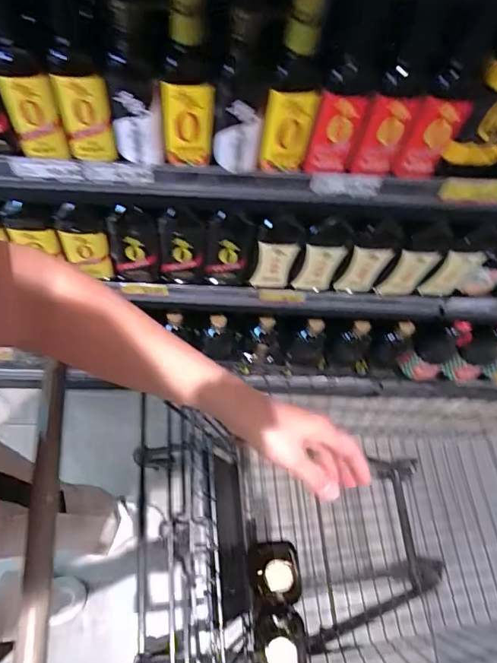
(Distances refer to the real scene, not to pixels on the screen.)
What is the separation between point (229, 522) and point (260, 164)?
86.3 centimetres

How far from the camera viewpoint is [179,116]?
1.820ft

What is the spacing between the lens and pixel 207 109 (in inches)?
21.85

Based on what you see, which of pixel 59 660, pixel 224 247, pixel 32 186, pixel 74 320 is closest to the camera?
pixel 74 320

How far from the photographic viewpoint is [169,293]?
2.958 ft

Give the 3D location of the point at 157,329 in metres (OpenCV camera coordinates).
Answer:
(-0.079, -0.001, 0.390)

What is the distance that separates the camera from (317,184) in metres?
0.640

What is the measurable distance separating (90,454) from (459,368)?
0.954 meters

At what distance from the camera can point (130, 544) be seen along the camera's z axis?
1.107 m

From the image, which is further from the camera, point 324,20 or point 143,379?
point 324,20

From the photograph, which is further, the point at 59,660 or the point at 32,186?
the point at 59,660

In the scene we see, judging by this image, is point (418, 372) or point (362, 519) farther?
point (418, 372)

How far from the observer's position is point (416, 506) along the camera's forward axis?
0.882 m

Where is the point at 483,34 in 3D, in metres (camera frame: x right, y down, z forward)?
(0.236, -0.300, 0.481)

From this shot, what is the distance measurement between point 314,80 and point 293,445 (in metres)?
0.416

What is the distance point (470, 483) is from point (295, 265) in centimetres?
49.9

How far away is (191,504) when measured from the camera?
1.131 meters

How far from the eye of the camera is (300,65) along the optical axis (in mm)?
518

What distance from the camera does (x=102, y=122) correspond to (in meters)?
0.571

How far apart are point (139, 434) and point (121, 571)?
0.327 meters

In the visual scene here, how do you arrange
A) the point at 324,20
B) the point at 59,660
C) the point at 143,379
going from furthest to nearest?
the point at 59,660
the point at 324,20
the point at 143,379

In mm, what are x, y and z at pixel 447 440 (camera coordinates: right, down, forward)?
(364, 201, 868)

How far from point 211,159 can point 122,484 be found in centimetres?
85.9
